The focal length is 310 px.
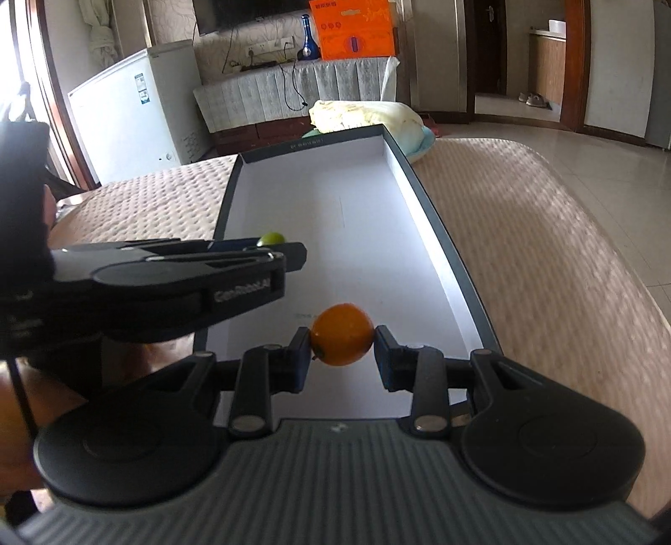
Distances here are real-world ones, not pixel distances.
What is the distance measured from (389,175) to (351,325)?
23.5 cm

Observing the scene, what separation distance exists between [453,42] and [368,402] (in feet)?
7.065

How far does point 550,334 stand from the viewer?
19.0cm

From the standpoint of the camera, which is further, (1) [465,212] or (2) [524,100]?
(2) [524,100]

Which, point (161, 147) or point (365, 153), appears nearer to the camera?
point (365, 153)

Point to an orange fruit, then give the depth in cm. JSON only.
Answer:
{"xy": [342, 334], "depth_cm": 13.0}

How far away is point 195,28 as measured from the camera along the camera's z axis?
1.619m

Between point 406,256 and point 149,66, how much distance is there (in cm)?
187.9

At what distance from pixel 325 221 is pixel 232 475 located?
0.260 metres

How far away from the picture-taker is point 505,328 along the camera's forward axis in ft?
0.669

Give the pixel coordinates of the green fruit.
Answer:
[271, 239]

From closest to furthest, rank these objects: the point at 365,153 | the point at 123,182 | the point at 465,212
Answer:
1. the point at 465,212
2. the point at 365,153
3. the point at 123,182

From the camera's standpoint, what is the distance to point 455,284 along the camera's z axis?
0.657ft

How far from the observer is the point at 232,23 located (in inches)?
61.87

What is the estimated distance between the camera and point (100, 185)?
1.869 m

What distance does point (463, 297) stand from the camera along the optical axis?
190 mm

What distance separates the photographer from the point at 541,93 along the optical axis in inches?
93.85

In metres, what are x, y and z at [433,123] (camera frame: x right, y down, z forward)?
(0.591, -0.868, 1.823)

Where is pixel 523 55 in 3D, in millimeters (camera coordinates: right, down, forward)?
(1939, -2145, 2365)
